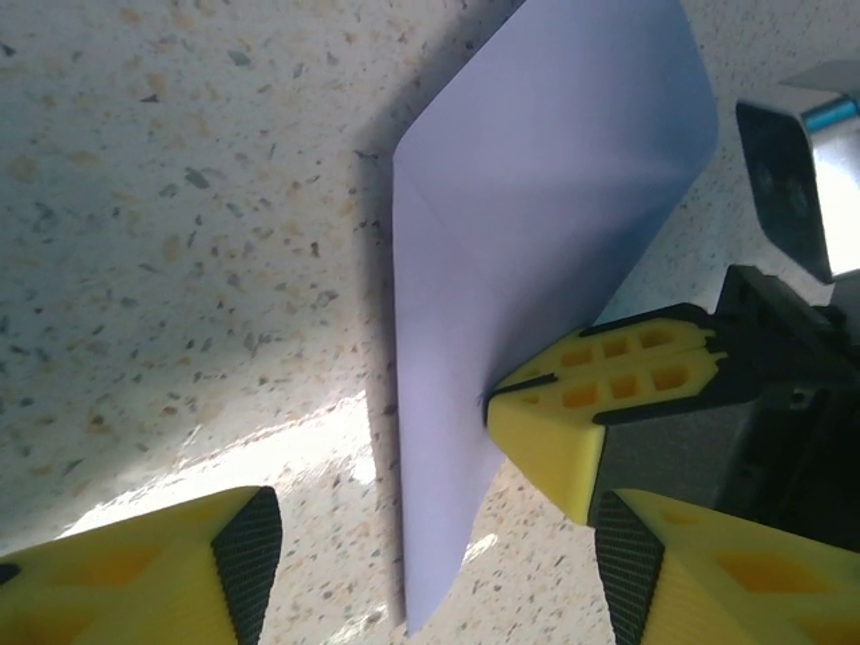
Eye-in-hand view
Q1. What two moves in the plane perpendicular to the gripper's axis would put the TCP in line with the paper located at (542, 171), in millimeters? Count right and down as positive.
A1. [31, -42]

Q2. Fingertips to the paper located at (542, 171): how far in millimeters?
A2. 106

